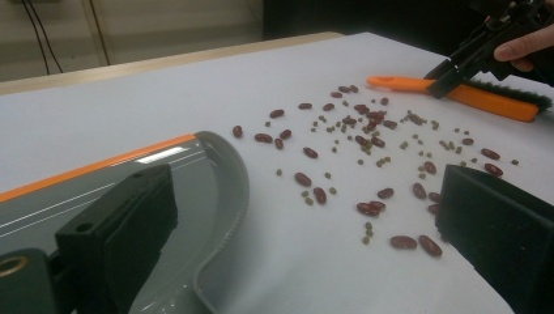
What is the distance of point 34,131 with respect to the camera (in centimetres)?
25.1

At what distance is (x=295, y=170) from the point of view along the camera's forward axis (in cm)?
23.8

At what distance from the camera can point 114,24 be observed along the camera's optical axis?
124.6cm

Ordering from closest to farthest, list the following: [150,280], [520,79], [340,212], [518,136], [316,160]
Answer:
[150,280], [340,212], [316,160], [518,136], [520,79]

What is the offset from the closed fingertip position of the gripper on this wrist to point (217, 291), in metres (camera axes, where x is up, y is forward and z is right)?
(-0.066, 0.039, -0.042)

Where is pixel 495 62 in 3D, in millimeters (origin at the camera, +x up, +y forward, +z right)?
(112, 335, 263)

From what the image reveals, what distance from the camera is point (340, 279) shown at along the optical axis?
16.3cm

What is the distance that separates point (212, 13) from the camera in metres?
1.505

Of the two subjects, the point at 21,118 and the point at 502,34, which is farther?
the point at 502,34

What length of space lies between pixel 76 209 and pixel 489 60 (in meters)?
0.442

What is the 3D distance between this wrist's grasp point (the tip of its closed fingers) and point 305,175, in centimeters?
11.5

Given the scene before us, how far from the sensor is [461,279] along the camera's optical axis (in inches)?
6.67

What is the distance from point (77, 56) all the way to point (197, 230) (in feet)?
4.506

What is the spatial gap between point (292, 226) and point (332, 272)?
39 mm

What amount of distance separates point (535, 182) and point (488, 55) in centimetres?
16.6

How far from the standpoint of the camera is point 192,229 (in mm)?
181

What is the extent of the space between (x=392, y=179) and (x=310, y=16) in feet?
4.264

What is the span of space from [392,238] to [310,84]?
9.82 inches

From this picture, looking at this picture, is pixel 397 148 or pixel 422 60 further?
pixel 422 60

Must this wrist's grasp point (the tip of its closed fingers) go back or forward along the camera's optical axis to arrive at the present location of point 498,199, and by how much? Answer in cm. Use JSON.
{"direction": "back", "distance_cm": 4.3}

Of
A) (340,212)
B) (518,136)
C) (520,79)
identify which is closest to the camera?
(340,212)

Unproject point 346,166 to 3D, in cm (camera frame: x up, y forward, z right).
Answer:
(-0.9, 24.7, 6.2)

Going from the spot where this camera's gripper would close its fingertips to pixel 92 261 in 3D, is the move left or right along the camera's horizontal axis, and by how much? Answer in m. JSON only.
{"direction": "left", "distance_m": 0.048}

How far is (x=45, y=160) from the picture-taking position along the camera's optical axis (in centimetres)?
22.1

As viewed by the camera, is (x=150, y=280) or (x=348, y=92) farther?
(x=348, y=92)

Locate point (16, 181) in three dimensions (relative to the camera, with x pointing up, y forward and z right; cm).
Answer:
(-1.8, 20.1, -18.6)

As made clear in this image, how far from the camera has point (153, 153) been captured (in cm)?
23.4
